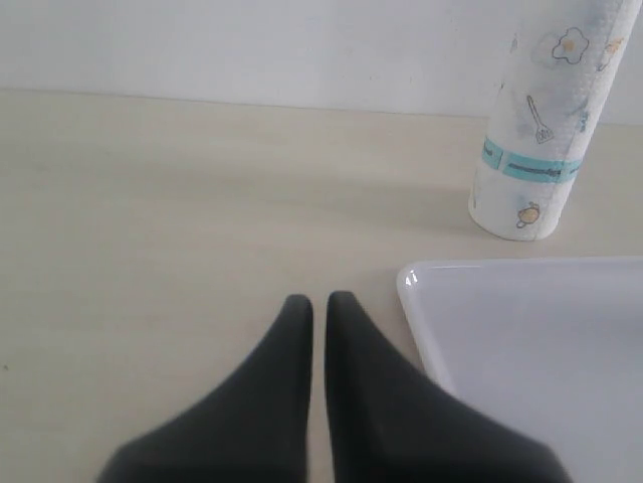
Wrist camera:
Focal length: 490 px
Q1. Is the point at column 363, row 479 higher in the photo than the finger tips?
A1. no

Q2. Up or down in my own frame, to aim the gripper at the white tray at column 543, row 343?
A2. down

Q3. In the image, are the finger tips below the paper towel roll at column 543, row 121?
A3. yes

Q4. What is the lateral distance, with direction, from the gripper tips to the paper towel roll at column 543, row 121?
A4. right: 17.3 centimetres

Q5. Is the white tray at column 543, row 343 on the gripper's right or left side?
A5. right

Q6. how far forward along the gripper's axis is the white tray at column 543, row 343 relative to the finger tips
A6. 18.2 centimetres

